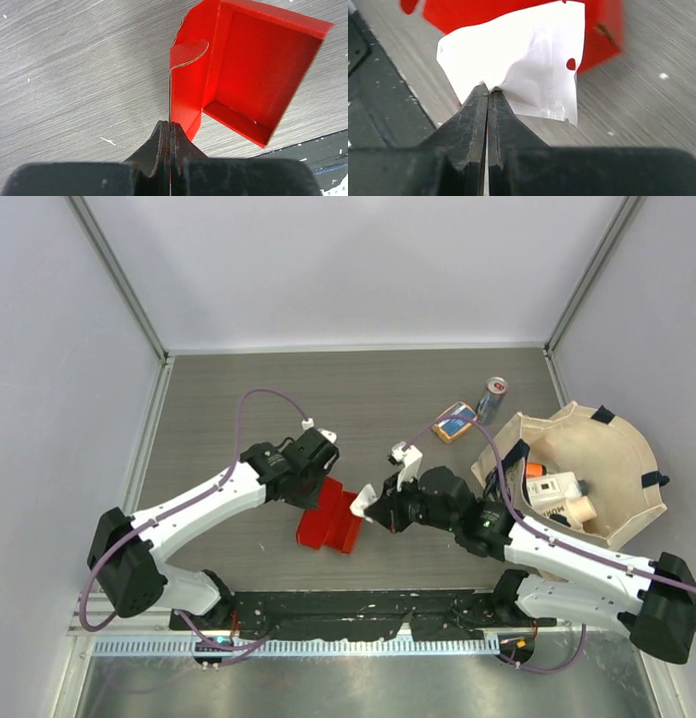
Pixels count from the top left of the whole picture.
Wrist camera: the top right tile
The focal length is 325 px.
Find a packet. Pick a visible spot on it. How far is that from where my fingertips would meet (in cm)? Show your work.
Where the fingertips would meet: at (486, 95), depth ≈ 14.9 cm
Packet: at (529, 56), depth ≈ 13.5 cm
Ahead = object depth − fingertip depth = 13.5 − 14.9 = -1.4 cm
Right of the fingertips ≈ 1.8 cm
Down from the fingertips ≈ -1.8 cm
Straight-line distance = √(ahead² + right² + down²) = √((-1.4)² + 1.8² + (-1.8)²) = 2.9 cm
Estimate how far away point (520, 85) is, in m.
0.138
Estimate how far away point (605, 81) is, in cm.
27.4
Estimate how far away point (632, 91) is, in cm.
26.4
